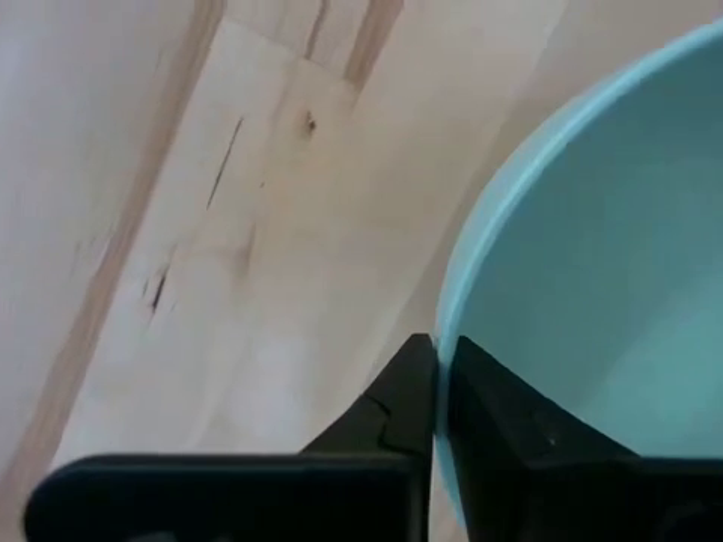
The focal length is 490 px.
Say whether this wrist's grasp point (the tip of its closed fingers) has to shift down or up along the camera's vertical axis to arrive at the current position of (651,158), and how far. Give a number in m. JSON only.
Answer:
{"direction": "up", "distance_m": 0.046}

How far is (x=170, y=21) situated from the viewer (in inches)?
5.68

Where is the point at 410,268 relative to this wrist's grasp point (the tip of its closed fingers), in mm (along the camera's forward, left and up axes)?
(61, 2, 21)

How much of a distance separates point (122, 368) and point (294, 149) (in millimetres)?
96

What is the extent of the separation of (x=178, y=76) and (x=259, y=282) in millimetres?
67

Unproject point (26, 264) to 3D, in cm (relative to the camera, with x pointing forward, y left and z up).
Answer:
(16.3, 10.6, 0.2)

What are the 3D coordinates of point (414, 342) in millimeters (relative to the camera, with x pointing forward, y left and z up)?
(100, -11, -15)

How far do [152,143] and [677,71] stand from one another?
141 millimetres

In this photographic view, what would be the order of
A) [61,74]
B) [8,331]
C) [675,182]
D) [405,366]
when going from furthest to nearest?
[8,331] > [61,74] > [675,182] > [405,366]

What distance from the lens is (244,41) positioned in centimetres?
14.6

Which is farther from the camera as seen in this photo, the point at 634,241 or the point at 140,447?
the point at 140,447

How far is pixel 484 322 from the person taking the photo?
110 mm

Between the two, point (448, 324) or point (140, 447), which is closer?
point (448, 324)

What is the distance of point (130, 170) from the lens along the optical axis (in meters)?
0.156

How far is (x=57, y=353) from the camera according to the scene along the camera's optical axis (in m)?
0.172

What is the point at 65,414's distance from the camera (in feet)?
0.586

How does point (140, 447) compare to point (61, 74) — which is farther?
point (140, 447)

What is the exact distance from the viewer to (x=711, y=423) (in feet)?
0.423

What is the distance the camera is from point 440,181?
16.1 cm

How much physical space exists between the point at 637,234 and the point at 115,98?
0.493ft

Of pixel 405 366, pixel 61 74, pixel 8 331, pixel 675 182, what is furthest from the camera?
pixel 8 331

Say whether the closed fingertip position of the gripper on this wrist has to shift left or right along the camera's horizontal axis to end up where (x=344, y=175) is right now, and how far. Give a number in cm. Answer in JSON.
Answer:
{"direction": "left", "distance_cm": 2.5}

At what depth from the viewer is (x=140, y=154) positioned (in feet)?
0.507

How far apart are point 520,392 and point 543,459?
0.020m

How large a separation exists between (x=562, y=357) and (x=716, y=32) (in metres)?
0.077

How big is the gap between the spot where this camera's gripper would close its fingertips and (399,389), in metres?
0.034

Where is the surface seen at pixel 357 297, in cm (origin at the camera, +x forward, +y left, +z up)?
(17.1, 0.1, -0.9)
